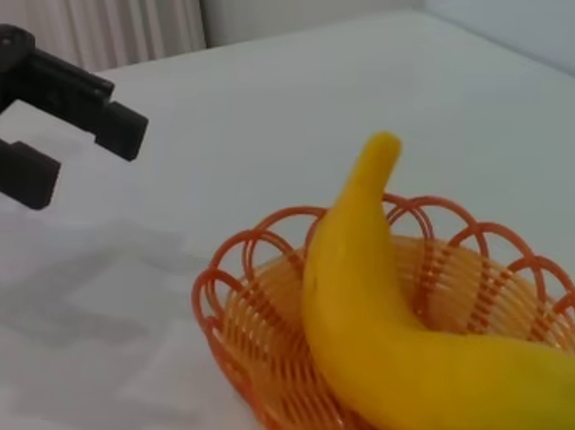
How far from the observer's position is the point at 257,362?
364mm

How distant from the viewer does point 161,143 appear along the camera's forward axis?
2.045 feet

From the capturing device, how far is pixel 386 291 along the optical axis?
334mm

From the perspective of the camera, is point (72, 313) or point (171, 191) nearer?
point (72, 313)

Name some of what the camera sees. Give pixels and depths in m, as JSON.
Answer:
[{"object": "banana", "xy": [406, 347], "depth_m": 0.309}, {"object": "basket", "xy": [274, 365], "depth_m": 0.370}]

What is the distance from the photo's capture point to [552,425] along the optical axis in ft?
0.894

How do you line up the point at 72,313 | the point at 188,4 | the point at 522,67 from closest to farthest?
1. the point at 72,313
2. the point at 522,67
3. the point at 188,4

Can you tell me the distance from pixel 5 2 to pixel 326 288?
4.071 feet

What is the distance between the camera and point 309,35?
2.634 feet

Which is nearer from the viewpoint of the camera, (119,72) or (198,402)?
(198,402)

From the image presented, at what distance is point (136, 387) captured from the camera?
40.0cm

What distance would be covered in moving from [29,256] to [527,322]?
258mm

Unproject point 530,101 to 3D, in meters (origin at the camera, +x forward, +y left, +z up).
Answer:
(0.632, -0.154, 0.072)

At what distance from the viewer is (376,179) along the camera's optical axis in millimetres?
372

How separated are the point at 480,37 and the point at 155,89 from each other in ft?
0.810

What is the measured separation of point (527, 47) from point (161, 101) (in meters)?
0.257

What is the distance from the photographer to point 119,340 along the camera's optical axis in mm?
431

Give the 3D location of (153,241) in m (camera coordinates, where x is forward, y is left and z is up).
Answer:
(0.508, 0.066, -0.013)
